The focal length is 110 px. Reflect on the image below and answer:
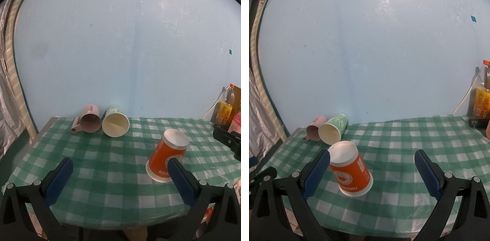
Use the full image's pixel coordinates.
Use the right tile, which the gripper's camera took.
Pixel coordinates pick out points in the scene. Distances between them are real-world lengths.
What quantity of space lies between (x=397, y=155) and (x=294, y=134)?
0.508m

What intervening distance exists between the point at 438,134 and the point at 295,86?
2.067ft

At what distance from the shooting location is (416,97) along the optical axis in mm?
404

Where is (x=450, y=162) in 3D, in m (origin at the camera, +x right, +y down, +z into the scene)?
(0.213, 0.110, 0.232)

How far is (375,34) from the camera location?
31.0 centimetres

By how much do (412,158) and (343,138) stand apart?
0.827ft

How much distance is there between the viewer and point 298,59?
378 millimetres

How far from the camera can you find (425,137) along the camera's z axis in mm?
341

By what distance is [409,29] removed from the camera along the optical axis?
280mm

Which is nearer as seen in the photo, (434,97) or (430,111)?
(434,97)

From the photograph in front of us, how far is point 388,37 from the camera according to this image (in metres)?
0.310

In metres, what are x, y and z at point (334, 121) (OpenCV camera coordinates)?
(-0.121, 0.003, 0.381)

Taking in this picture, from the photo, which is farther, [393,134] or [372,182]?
[393,134]

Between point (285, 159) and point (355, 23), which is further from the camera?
point (285, 159)

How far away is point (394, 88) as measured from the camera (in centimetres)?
40.1

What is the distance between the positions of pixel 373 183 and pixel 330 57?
43.6 cm

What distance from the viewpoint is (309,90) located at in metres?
0.448
